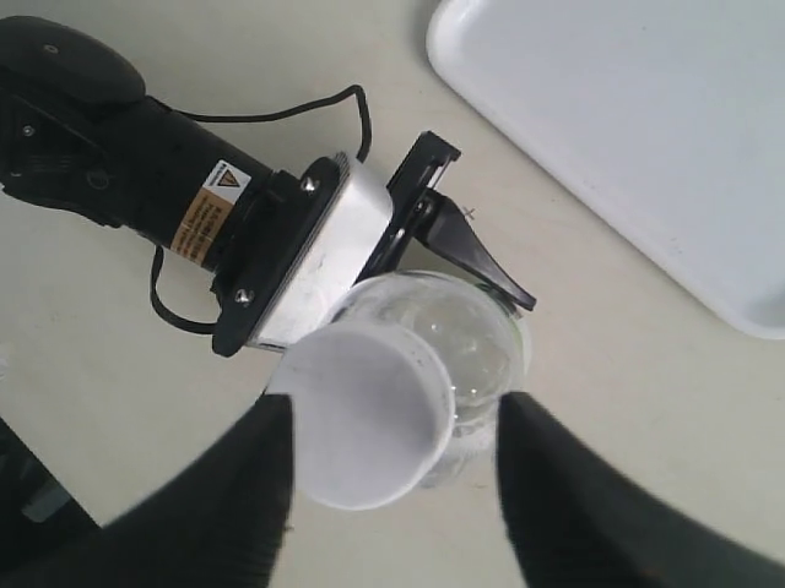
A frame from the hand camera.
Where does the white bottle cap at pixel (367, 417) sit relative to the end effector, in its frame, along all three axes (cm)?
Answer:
left by 0.6 cm, then up by 0.2 cm, then forward by 0.5 cm
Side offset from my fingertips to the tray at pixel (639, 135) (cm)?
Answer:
right by 13.7 cm
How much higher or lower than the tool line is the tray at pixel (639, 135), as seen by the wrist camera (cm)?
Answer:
up by 2.7 cm
